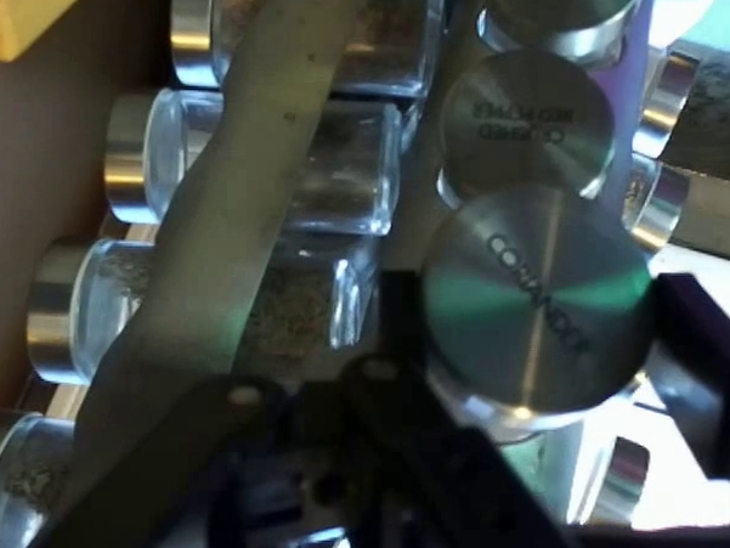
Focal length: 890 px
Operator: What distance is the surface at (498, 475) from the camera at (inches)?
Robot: 3.8 in
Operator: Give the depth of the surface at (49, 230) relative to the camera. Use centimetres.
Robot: 46.3 cm
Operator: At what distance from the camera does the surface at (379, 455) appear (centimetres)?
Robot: 10.6 cm
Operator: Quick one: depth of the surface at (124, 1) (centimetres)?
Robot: 46.8 cm
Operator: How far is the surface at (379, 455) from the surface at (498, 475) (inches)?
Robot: 0.6 in
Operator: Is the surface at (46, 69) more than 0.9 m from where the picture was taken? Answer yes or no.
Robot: no
